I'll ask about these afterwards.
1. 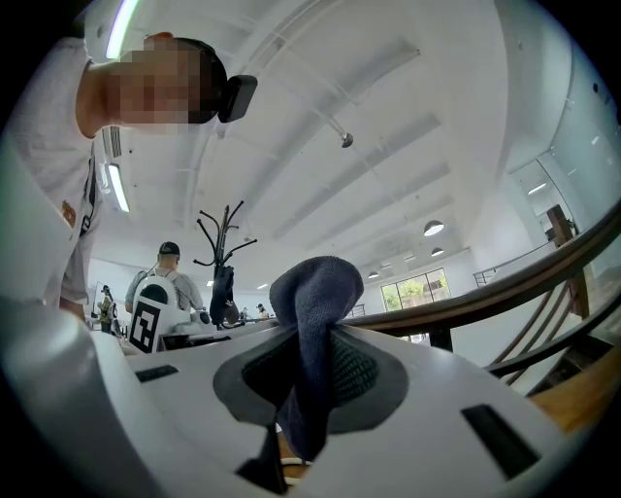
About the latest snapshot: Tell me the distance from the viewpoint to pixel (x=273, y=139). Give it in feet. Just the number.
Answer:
8.5
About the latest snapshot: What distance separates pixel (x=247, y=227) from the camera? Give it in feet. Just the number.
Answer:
16.7
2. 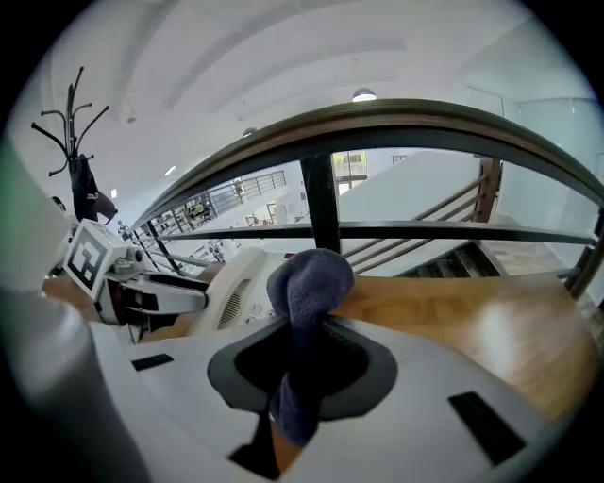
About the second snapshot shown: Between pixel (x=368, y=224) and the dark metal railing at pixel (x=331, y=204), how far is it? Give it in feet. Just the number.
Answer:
0.3
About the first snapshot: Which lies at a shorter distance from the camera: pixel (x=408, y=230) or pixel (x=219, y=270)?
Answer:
pixel (x=219, y=270)
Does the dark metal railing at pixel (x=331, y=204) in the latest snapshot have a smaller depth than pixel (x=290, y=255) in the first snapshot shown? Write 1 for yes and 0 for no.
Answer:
1
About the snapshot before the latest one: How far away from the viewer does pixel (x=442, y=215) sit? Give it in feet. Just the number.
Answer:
16.7
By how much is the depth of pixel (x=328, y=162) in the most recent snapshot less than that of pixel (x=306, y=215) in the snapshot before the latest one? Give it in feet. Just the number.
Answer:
15.5
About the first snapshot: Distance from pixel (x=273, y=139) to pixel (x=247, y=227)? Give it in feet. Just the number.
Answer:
10.7
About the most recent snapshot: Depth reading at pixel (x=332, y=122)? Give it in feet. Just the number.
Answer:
0.6
